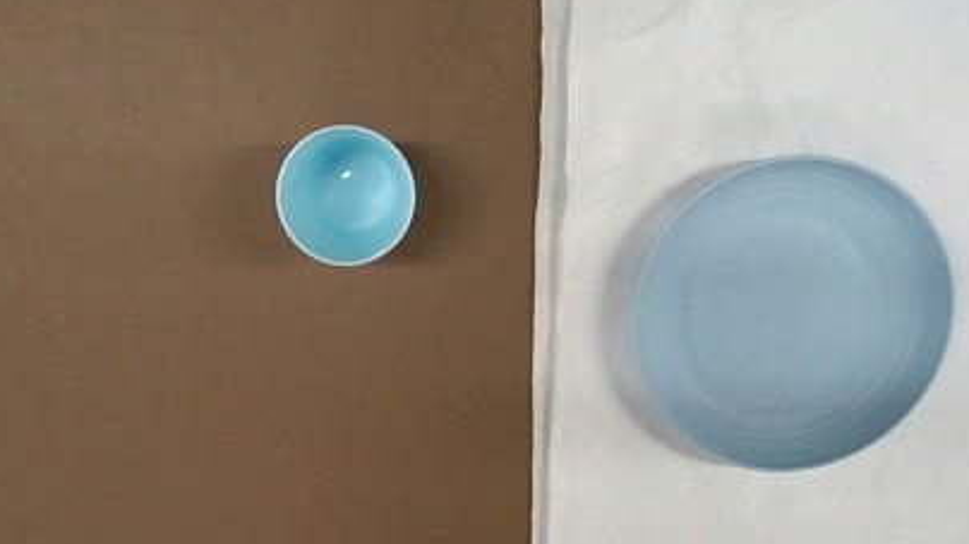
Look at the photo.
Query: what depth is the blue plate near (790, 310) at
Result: Roughly 23.1 in from the viewpoint.
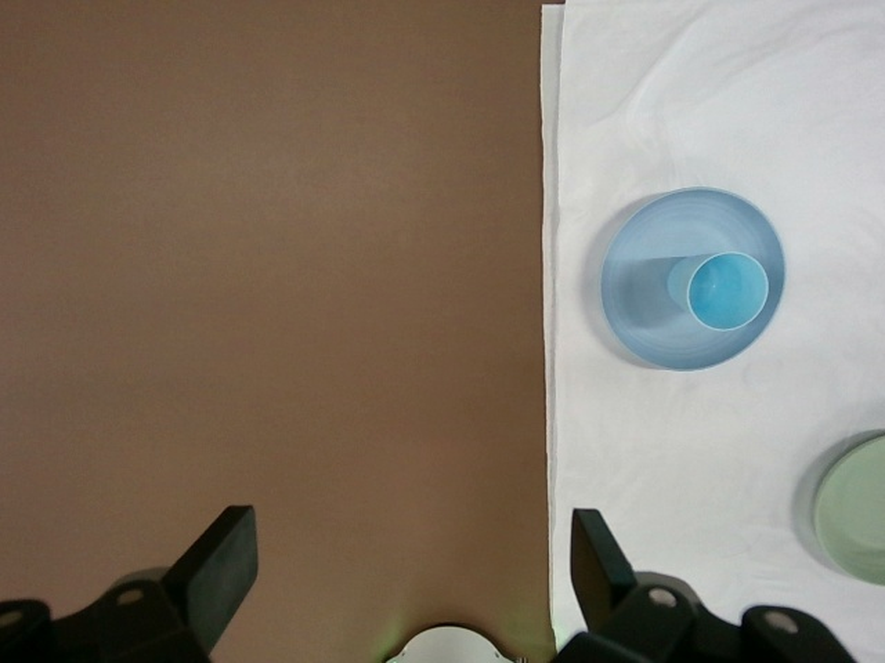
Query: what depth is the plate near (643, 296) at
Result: Roughly 23.5 in from the viewpoint.
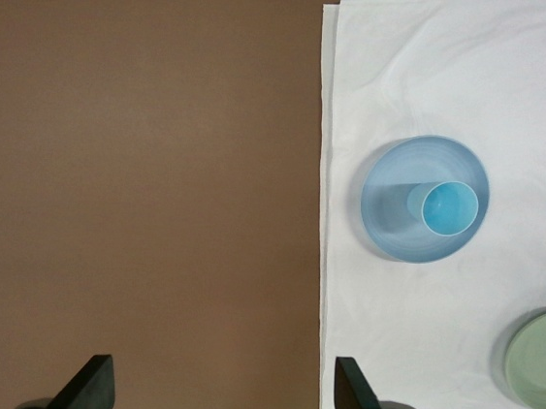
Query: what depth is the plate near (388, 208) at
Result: Roughly 23.5 in from the viewpoint.
